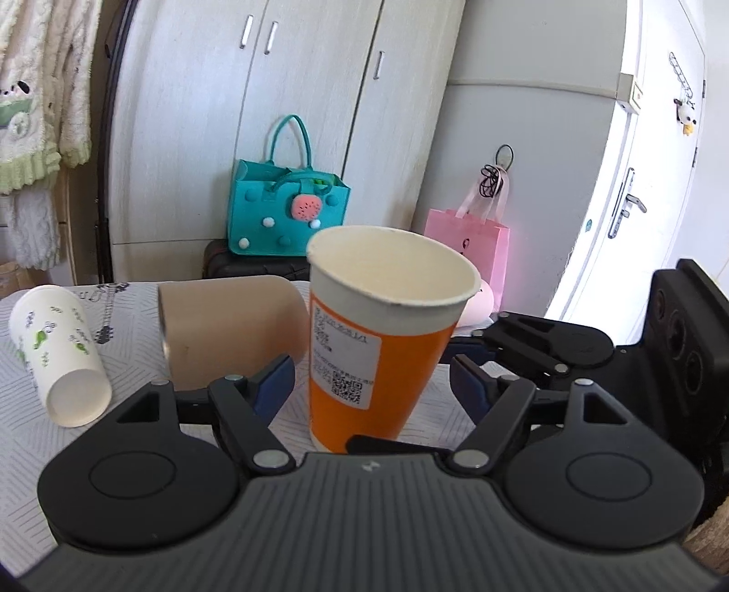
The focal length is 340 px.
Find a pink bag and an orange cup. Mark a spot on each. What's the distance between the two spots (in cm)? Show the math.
Pink bag: pixel (479, 237), depth ≈ 93.8 cm
Orange cup: pixel (383, 325), depth ≈ 13.1 cm
Gap across the image ≈ 34.6 cm
Depth gap = 93.8 − 13.1 = 80.7 cm
Total distance = √(gap across the image² + depth gap²) = √(34.6² + 80.7²) = 87.8 cm
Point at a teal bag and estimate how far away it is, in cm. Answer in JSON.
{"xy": [277, 206], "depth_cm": 76.3}
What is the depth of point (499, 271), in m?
0.909
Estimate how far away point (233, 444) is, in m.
0.066
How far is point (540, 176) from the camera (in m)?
0.824
